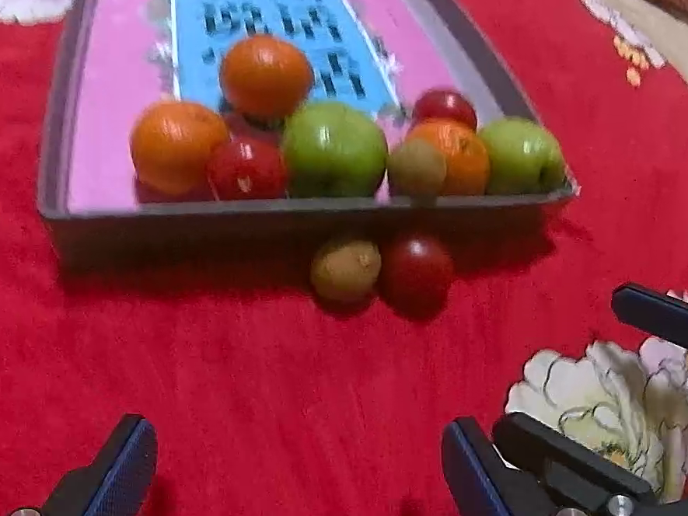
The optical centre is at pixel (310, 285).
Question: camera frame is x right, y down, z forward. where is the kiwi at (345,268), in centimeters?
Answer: (1.5, -1.1, 17.4)

